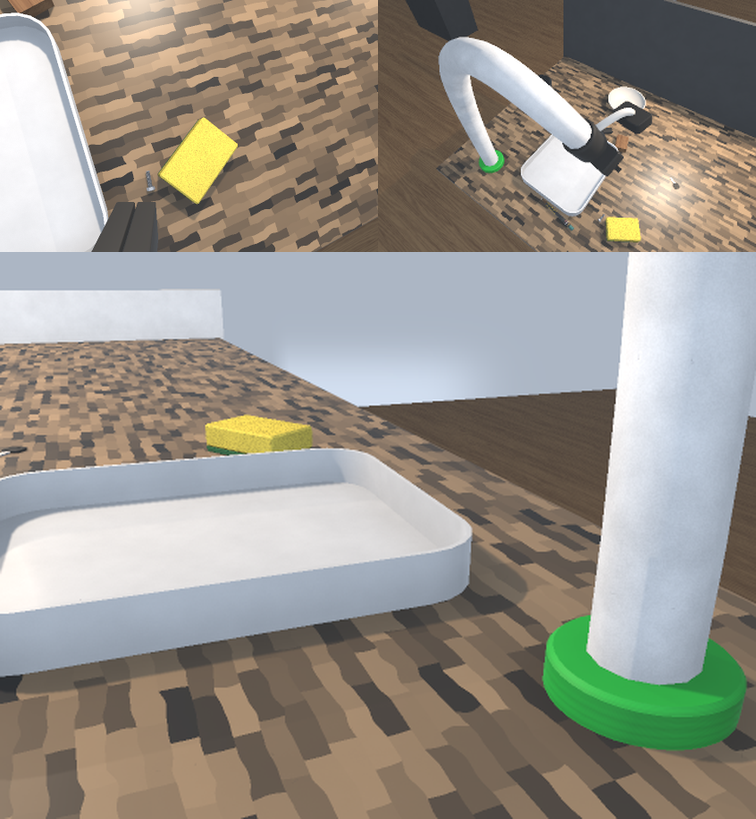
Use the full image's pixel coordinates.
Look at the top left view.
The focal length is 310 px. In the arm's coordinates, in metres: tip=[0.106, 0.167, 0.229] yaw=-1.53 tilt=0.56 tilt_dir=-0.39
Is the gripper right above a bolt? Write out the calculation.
Bolt: pixel (149, 181)
Going straight down, the gripper lands at: (124, 176)
Offset right in the image ≈ 0.034 m
Offset up in the image ≈ -0.007 m
Image right, in the arm's axes = (cos(yaw), sin(yaw)) = (cos(-1.53), sin(-1.53)) = (0.041, -0.999)
Image up, in the arm's axes = (-sin(yaw), cos(yaw)) = (0.999, 0.041)
Move = offset right × image right + offset up × image up = 0.034 × (0.041, -0.999) + (-0.007) × (0.999, 0.041) = (-0.006, -0.034) m
New position = tip + move = (0.106, 0.167) + (-0.006, -0.034) = (0.100, 0.133) m
Length of the move = √((-0.006)² + (-0.034)²) = 0.035 m
Lined up (within 0.02 m)? 0.035 ≥ 0.02, so no
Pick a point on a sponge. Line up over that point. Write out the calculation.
Sponge: pixel (197, 160)
Going straight down, the gripper lands at: (124, 176)
Offset right in the image ≈ 0.095 m
Offset up in the image ≈ 0.020 m
Image right, in the arm's axes = (cos(yaw), sin(yaw)) = (cos(-1.53), sin(-1.53)) = (0.041, -0.999)
Image up, in the arm's axes = (-sin(yaw), cos(yaw)) = (0.999, 0.041)
Move = offset right × image right + offset up × image up = 0.095 × (0.041, -0.999) + 0.020 × (0.999, 0.041) = (0.024, -0.094) m
New position = tip + move = (0.106, 0.167) + (0.024, -0.094) = (0.130, 0.073) m
Length of the move = √(0.024² + (-0.094)²) = 0.097 m
Lined up to begin with (within 0.02 m)? 0.097 ≥ 0.02, so no
